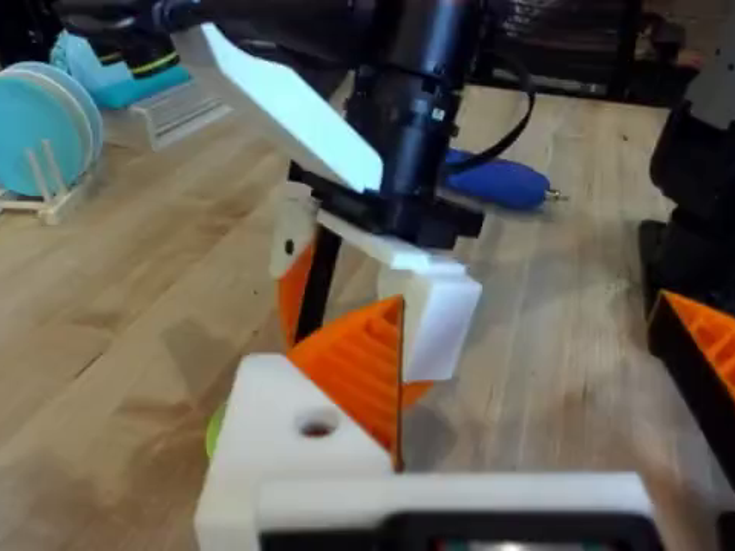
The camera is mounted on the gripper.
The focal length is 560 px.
the spot at (x=432, y=415) distance from lens ... 14.2 in
the spot at (x=545, y=231) depth value ... 21.6 in
the spot at (x=58, y=309)/the spot at (x=434, y=312) closer to camera ... The spot at (x=434, y=312)
viewer distance to the spot at (x=23, y=158) ... 22.2 in
